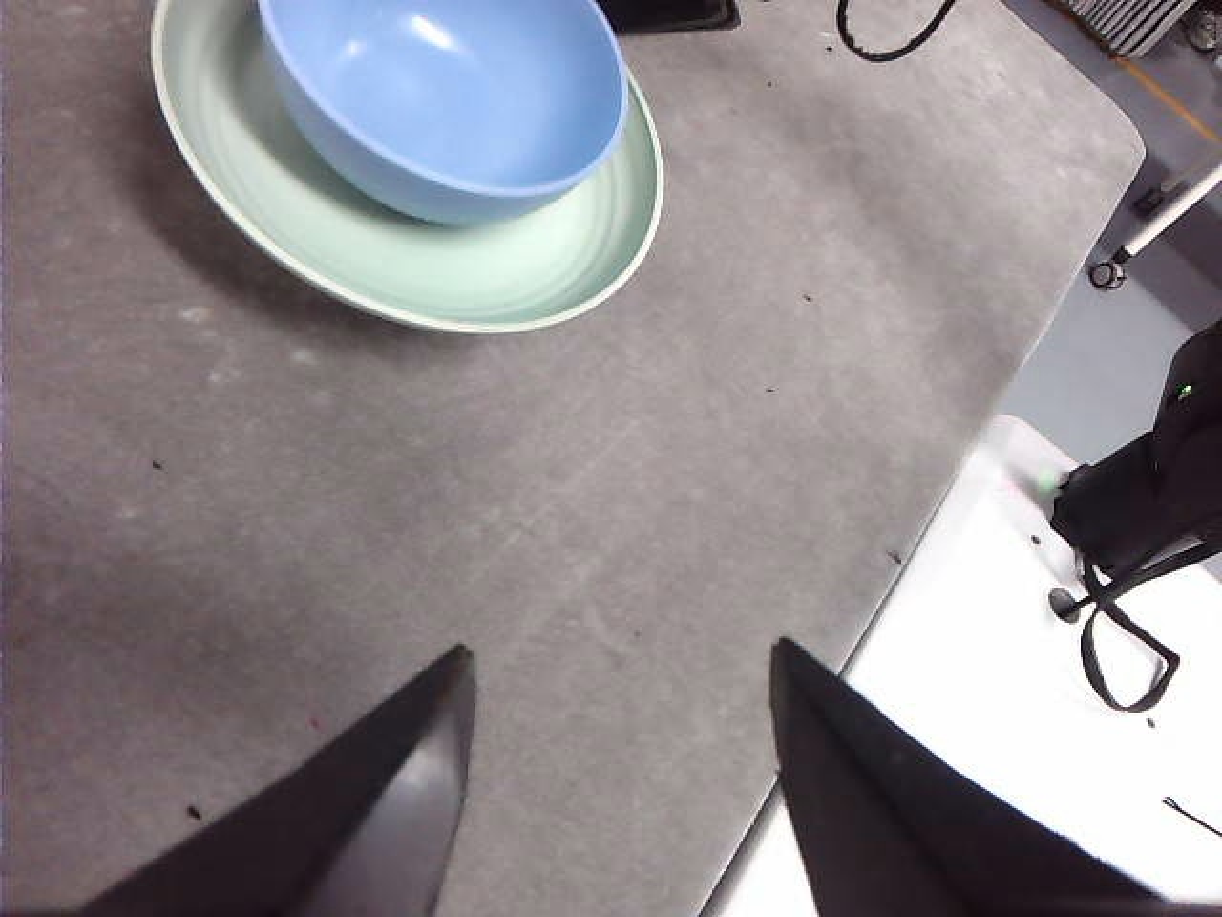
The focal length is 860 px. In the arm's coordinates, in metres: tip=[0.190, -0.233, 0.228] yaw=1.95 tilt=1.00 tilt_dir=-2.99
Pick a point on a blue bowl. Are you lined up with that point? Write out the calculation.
Blue bowl: at (443, 92)
Where the gripper would land, going straight down: (420, 893)
Gap right in the image ~ -0.041 m (measured parallel to the ground, though from here the point appears right of the landing spot)
Gap up in the image ~ 0.322 m
Image right, in the arm's axes = (cos(yaw), sin(yaw)) = (cos(1.95), sin(1.95)) = (-0.370, 0.929)
Image up, in the arm's axes = (-sin(yaw), cos(yaw)) = (-0.929, -0.370)
Move = gap right * image right + gap up * image up = -0.041 * (-0.370, 0.929) + 0.322 * (-0.929, -0.370) = (-0.284, -0.157) m
New position = tip + move = (0.190, -0.233) + (-0.284, -0.157) = (-0.094, -0.390) m
Length of the move = sqrt((-0.284)**2 + (-0.157)**2) = 0.325 m
Lined up (within 0.02 m)? 0.325 >= 0.02, so no
